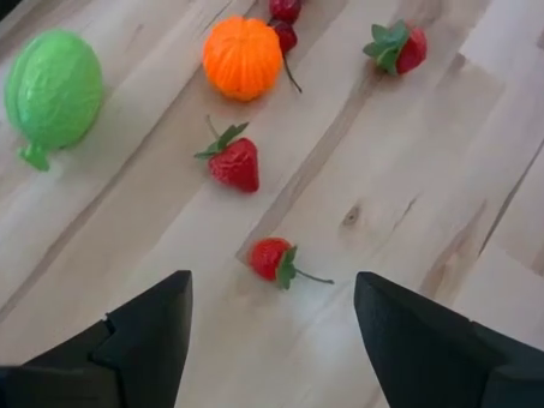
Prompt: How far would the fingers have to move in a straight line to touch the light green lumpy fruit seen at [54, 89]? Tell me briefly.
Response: 7.2 inches, roughly.

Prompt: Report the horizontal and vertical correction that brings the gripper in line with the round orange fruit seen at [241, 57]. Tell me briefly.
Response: 0.4 inches to the left and 2.7 inches up, roughly.

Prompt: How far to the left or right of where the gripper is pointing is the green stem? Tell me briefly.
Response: 0.7 inches to the right, approximately.

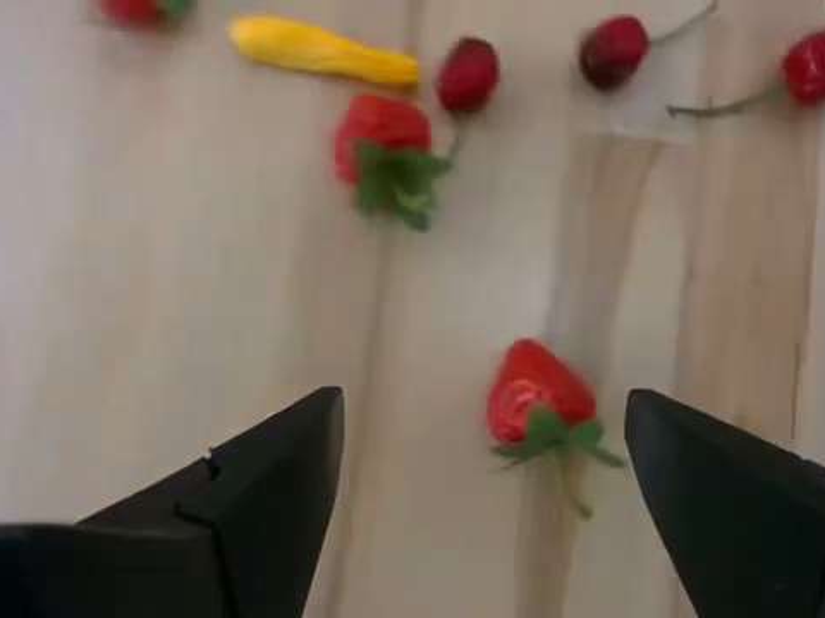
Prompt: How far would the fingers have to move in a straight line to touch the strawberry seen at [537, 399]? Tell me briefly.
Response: 1.9 inches, roughly.

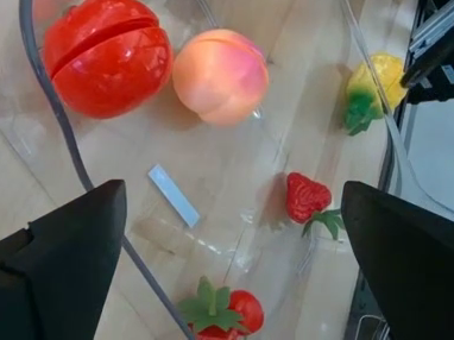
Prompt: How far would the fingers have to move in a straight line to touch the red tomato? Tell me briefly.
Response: 3.1 inches, roughly.

